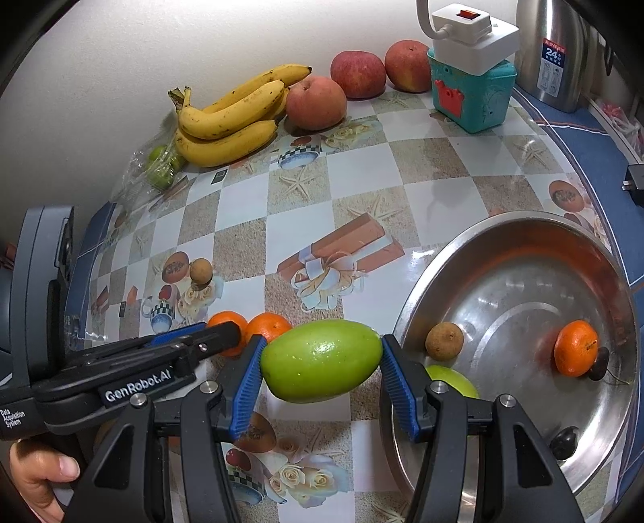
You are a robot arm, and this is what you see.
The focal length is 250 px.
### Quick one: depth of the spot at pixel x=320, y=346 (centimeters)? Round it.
~10 centimeters

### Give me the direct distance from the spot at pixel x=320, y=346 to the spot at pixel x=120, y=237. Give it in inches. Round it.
~18 inches

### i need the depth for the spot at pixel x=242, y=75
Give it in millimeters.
~282 millimeters

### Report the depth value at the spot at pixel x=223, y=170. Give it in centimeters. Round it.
~29 centimeters

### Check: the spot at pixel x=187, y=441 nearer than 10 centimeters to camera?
yes

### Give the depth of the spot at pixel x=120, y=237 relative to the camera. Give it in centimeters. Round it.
~35 centimeters

